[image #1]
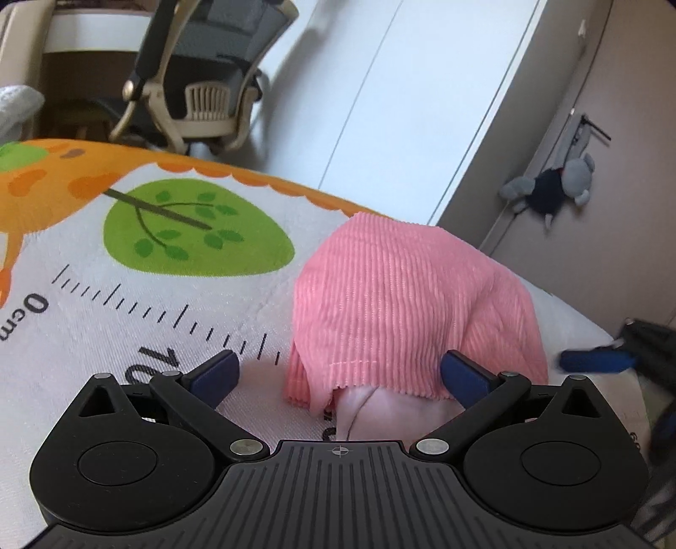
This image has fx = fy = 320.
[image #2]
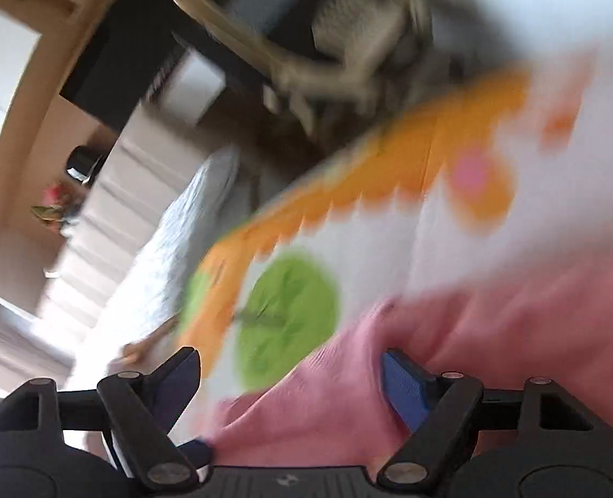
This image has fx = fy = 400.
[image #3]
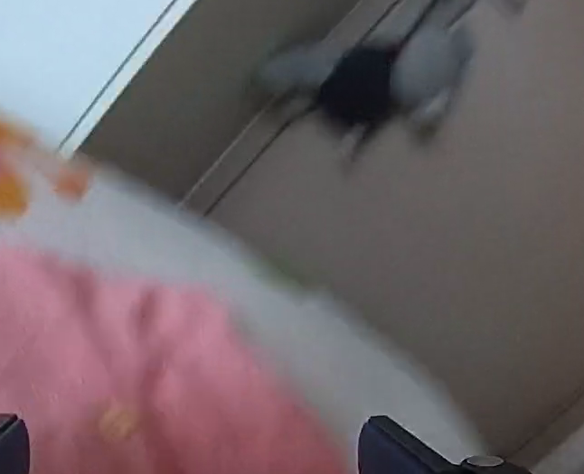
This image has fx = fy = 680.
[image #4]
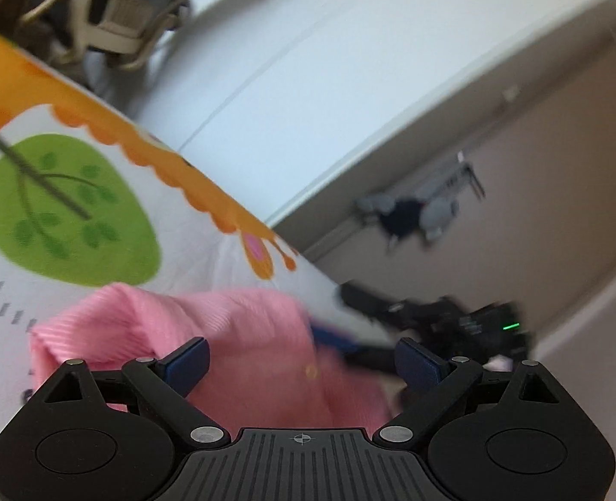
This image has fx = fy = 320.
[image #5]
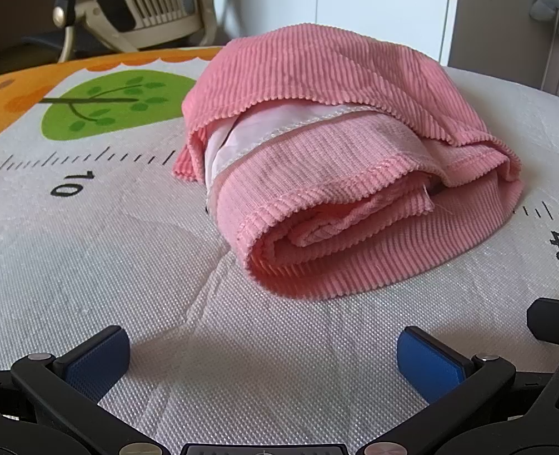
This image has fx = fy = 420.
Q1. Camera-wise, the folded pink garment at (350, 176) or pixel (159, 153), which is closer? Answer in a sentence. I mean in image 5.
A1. Comparing the folded pink garment at (350, 176) and pixel (159, 153), the smaller distance from the camera belongs to the folded pink garment at (350, 176).

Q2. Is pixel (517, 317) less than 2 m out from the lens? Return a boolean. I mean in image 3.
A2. True

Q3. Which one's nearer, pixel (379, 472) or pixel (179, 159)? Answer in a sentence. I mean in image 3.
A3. Looking at pixel (379, 472) and pixel (179, 159), what sits nearer the lens is pixel (379, 472).

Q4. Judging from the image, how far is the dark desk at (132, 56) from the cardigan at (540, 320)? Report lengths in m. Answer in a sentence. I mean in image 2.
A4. The distance from the dark desk at (132, 56) to the cardigan at (540, 320) is 1.856 m.

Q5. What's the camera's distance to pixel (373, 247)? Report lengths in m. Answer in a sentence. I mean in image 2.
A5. The depth at pixel (373, 247) is 0.289 m.

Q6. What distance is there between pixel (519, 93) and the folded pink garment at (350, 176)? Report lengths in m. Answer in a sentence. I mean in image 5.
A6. The segment joining pixel (519, 93) and the folded pink garment at (350, 176) has a length of 0.330 m.

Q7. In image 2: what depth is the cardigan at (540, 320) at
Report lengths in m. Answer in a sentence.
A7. Measured from the camera, the cardigan at (540, 320) is 0.111 m away.

